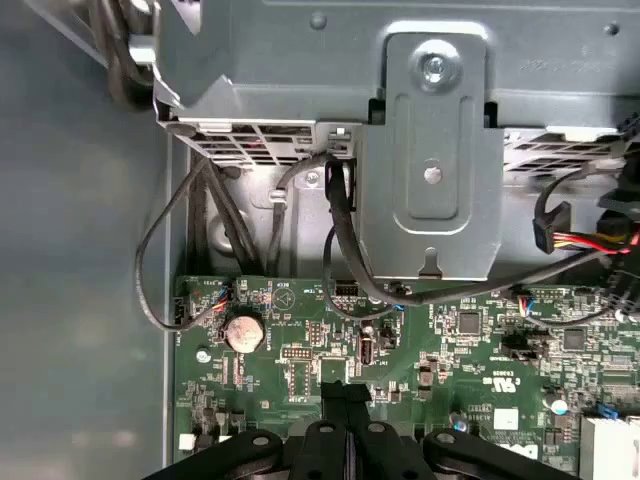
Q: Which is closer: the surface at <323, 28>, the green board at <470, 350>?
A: the surface at <323, 28>
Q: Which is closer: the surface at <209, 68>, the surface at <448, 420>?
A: the surface at <209, 68>
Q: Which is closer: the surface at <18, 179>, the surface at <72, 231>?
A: the surface at <18, 179>
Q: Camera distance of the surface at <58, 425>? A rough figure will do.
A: around 0.13m
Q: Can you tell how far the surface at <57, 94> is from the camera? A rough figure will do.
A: around 0.12m
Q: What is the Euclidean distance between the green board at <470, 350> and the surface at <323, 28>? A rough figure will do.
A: around 0.18m
